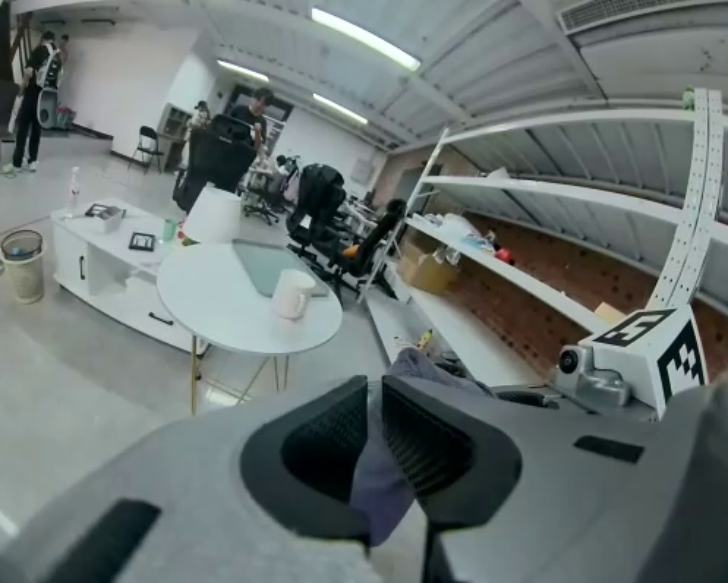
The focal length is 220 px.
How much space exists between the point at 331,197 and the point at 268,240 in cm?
118.2

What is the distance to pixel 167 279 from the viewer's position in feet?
1.308

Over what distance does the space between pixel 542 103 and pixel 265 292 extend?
263.4 centimetres

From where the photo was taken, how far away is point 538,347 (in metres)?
1.182

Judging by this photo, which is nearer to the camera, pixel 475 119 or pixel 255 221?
pixel 475 119

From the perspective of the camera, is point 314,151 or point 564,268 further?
point 314,151

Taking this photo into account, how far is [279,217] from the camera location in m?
3.889

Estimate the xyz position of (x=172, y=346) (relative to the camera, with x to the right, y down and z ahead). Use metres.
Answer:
(-0.915, 0.282, 0.870)

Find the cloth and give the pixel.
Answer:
(380, 475)

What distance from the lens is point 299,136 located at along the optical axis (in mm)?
4422

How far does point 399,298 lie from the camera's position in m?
2.817

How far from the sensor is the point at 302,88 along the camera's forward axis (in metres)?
3.648

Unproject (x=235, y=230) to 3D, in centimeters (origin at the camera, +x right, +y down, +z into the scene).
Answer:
(-47.8, -21.7, 73.6)

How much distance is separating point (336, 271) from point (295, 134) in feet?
14.201

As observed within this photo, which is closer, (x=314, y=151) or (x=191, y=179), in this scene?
(x=191, y=179)

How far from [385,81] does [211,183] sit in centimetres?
317.9

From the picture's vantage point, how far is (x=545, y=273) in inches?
49.11

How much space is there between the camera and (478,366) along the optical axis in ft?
3.027

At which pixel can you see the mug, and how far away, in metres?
(292,296), 0.474 metres
